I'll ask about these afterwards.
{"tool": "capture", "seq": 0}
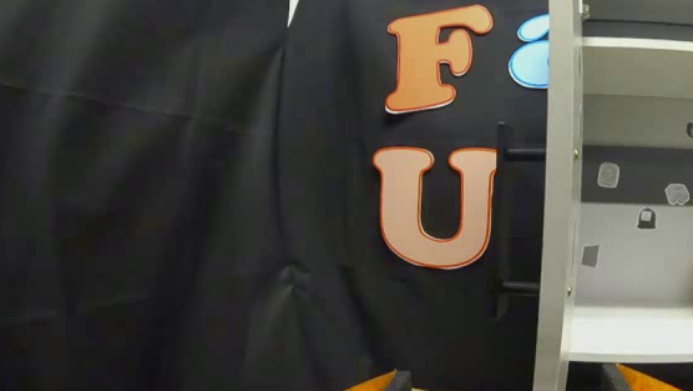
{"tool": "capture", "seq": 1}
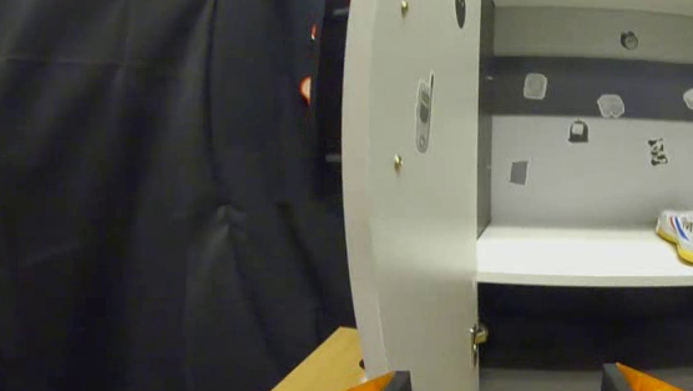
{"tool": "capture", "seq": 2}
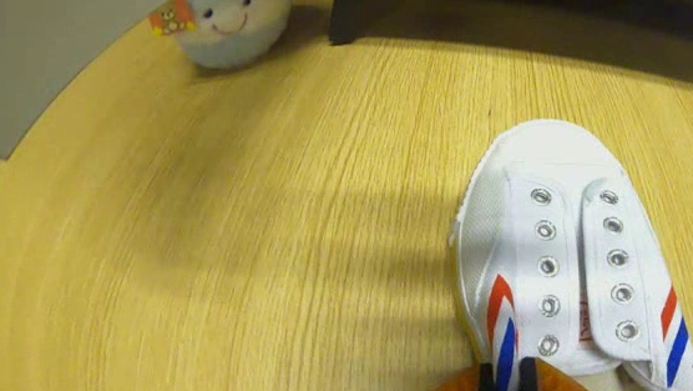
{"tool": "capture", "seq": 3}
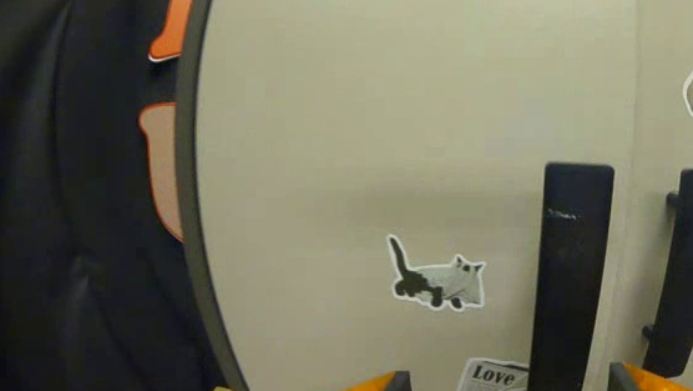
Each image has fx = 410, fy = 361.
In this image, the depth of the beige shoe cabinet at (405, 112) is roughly 21 cm.
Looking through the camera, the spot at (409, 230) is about 22 cm away.
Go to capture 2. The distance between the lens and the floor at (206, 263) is 24 cm.
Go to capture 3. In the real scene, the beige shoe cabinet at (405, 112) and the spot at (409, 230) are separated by 7 cm, point to point.
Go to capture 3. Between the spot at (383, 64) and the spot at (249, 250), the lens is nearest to the spot at (383, 64).
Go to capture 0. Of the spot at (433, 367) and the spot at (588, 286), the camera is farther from the spot at (433, 367).
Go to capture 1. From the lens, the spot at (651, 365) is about 39 cm away.
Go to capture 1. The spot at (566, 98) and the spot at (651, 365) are 53 cm apart.
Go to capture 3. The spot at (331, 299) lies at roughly 25 cm from the camera.
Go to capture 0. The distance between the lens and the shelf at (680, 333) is 38 cm.
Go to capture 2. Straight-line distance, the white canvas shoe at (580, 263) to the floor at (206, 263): 21 cm.
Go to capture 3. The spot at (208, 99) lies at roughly 25 cm from the camera.
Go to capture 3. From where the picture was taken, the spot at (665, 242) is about 18 cm away.
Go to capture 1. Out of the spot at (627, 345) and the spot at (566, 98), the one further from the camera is the spot at (566, 98).
